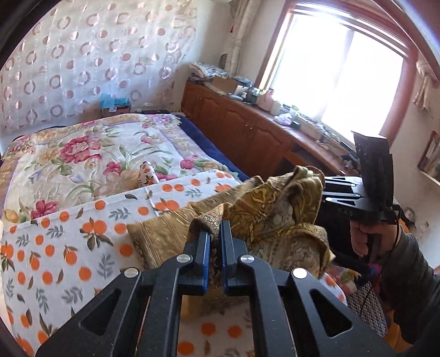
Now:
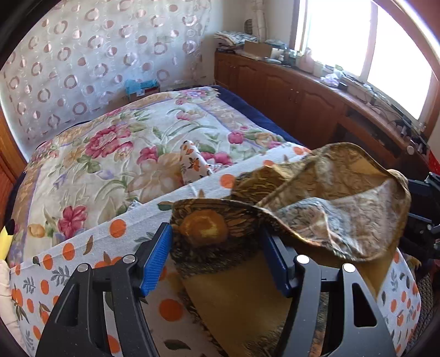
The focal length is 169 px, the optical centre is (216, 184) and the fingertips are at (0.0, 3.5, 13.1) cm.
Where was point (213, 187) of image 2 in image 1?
[157, 190]
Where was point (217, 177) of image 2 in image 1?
[161, 184]
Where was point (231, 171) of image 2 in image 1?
[170, 183]
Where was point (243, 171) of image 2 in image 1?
[177, 185]
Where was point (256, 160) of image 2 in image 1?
[187, 178]
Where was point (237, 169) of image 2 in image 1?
[174, 182]
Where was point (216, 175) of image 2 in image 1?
[161, 184]
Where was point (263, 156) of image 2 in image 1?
[193, 177]
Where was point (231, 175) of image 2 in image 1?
[170, 185]
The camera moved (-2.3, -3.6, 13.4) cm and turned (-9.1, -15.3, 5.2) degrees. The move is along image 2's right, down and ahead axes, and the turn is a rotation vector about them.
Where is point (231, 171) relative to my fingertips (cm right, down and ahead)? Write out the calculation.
In image 1: (170, 183)
Lens distortion: too large to triangulate
Depth ≈ 20.6 cm
Right of the camera = (x - centre x) · depth / focal length = (231 - 216) · 20.6 / 169 = 1.8 cm
Down from the camera = (y - centre y) · depth / focal length = (171 - 184) · 20.6 / 169 = -1.6 cm
Offset = (right, down, depth) - fingertips = (1.8, -1.6, 20.6) - (0.0, 3.5, 13.1) = (1.8, -5.1, 7.5) cm
Would closing now pinch that exact spot? no
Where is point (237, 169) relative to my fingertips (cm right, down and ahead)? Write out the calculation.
In image 1: (174, 182)
Lens distortion: too large to triangulate
Depth ≈ 20.8 cm
Right of the camera = (x - centre x) · depth / focal length = (237 - 216) · 20.8 / 169 = 2.6 cm
Down from the camera = (y - centre y) · depth / focal length = (169 - 184) · 20.8 / 169 = -1.8 cm
Offset = (right, down, depth) - fingertips = (2.6, -1.8, 20.8) - (0.0, 3.5, 13.1) = (2.6, -5.3, 7.7) cm
Would closing now pinch that exact spot? no
